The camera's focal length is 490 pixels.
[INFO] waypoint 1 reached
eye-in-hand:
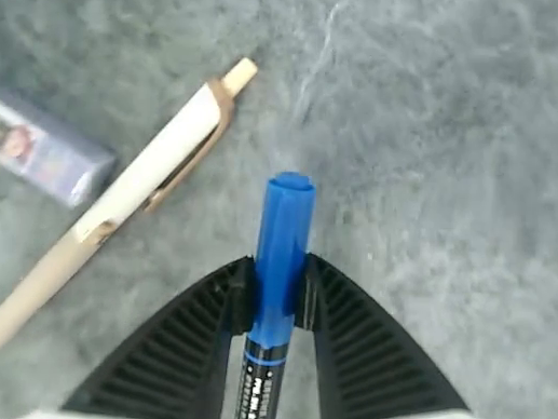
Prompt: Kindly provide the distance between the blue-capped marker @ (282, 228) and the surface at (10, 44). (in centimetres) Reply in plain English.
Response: Going straight from the blue-capped marker @ (282, 228) to the surface at (10, 44) covers 11.2 cm.

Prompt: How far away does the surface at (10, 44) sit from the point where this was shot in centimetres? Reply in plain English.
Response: The surface at (10, 44) sits 16.2 cm from the camera.

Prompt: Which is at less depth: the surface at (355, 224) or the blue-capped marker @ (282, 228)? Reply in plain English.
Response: Looking at the surface at (355, 224) and the blue-capped marker @ (282, 228), what sits nearer the lens is the blue-capped marker @ (282, 228).

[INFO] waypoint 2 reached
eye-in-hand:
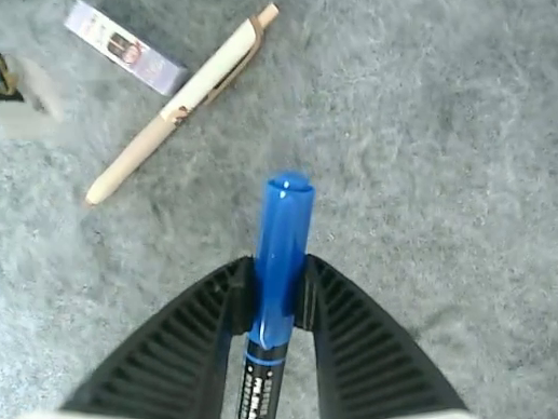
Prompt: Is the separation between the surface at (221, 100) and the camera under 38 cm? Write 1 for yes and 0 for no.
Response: 1

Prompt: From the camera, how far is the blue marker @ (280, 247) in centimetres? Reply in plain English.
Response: The blue marker @ (280, 247) sits 12.6 cm from the camera.

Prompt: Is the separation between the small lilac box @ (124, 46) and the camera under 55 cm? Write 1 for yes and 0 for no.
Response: 1

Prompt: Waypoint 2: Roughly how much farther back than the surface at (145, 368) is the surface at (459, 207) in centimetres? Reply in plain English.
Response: The difference in camera distance, the surface at (459, 207) minus the surface at (145, 368), is 14.6 cm.

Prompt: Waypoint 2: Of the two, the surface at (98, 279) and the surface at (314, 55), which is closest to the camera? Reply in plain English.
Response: Between the surface at (98, 279) and the surface at (314, 55), the one that comes first in depth is the surface at (314, 55).

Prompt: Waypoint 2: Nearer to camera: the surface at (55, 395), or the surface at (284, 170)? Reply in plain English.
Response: Between the surface at (55, 395) and the surface at (284, 170), the one closer to the camera is the surface at (284, 170).

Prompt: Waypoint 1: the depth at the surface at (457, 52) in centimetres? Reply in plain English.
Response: Seen from the camera, the surface at (457, 52) lies at a depth of 14.1 cm.

